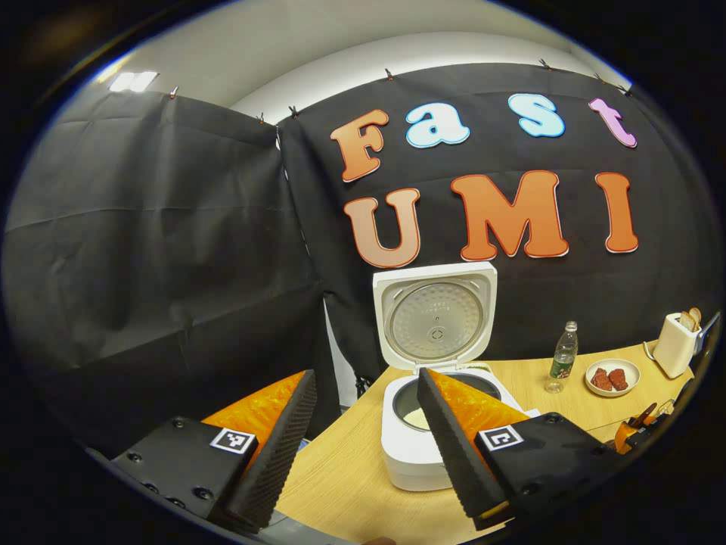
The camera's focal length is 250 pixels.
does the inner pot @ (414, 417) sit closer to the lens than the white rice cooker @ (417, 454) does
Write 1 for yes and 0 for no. 0
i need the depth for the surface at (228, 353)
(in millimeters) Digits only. 652
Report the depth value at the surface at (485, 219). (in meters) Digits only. 0.68
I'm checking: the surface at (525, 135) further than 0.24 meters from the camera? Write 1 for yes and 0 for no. 1
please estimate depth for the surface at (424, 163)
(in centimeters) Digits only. 77
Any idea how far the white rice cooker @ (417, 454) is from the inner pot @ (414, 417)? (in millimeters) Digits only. 229
